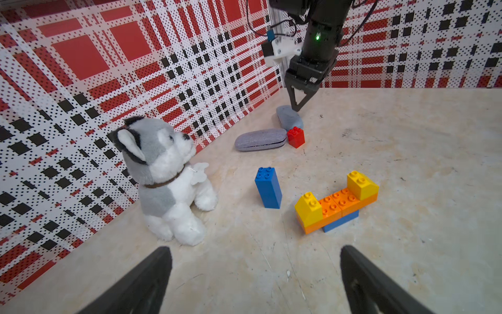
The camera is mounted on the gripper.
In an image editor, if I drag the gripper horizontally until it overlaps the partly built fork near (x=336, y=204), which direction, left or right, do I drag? Right
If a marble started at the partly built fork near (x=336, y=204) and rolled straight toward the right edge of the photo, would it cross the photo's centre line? No
